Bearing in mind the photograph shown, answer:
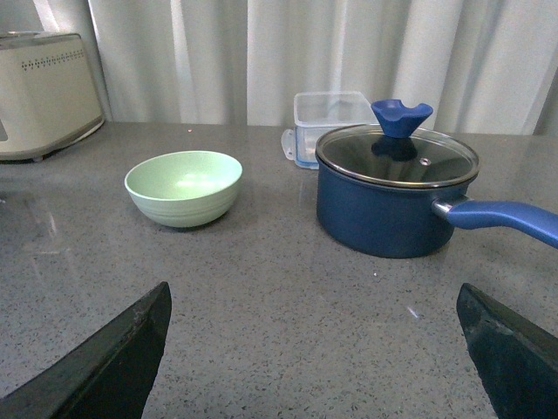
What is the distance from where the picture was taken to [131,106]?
76.8cm

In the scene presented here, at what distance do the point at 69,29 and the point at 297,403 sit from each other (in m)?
0.80

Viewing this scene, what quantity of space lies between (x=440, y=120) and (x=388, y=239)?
0.51 meters

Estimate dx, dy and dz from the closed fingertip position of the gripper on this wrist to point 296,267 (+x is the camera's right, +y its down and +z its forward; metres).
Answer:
(0.009, 0.032, 0.250)

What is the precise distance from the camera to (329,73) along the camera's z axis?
69.6 cm

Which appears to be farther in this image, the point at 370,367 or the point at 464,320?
the point at 370,367

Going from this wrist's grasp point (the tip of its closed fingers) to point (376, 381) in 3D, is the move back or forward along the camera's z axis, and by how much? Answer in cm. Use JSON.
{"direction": "forward", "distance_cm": 14.4}

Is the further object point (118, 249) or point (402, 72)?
point (402, 72)

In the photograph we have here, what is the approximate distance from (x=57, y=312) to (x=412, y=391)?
0.30m

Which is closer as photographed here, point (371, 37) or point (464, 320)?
point (464, 320)

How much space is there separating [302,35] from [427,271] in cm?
53.2

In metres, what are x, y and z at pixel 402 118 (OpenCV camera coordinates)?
(0.120, -0.093, 0.339)

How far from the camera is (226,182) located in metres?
0.46

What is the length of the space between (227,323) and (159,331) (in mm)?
208

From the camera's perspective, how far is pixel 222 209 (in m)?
0.40

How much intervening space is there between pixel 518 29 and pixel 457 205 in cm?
52.3

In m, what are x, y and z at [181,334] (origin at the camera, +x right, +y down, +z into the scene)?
(-0.079, 0.098, 0.280)

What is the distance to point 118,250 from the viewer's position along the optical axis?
0.38 meters

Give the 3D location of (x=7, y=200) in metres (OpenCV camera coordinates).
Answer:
(-0.375, -0.018, 0.473)

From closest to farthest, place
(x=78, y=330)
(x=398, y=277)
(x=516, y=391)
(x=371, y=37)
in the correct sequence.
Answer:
(x=516, y=391) → (x=78, y=330) → (x=398, y=277) → (x=371, y=37)

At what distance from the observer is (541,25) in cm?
61.0

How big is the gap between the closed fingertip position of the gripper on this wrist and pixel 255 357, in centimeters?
18.4

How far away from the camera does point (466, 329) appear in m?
0.10

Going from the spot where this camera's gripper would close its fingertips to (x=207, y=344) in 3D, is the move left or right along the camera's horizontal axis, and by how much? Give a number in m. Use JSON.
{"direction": "left", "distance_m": 0.064}

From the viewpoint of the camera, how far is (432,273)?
13.51 inches

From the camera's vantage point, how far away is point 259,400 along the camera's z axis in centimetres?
23.3

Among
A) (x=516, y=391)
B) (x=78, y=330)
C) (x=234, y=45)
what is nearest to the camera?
(x=516, y=391)
